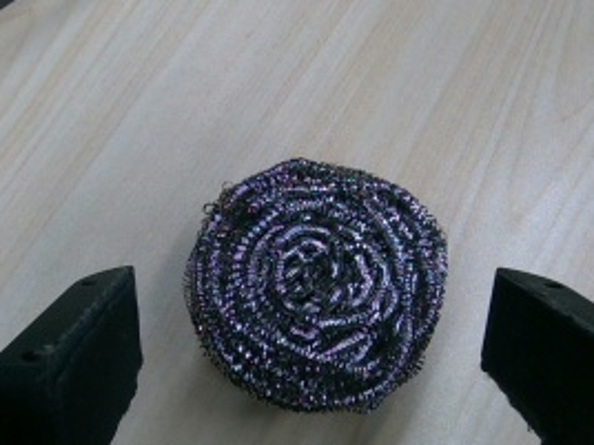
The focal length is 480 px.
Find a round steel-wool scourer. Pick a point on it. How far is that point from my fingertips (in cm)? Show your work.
Where the fingertips would meet: at (311, 297), depth ≈ 11.4 cm
Round steel-wool scourer: at (318, 264), depth ≈ 9.8 cm
Forward = object depth - fingertip depth = 9.8 - 11.4 = -1.6 cm
Right of the fingertips ≈ 0.0 cm
Down from the fingertips ≈ -0.8 cm
Distance = sqrt(forward^2 + right^2 + down^2) = sqrt((-1.6)^2 + 0.0^2 + (-0.8)^2) = 1.8 cm
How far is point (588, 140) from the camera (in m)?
0.153
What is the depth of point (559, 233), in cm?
14.5
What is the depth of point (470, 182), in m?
0.148
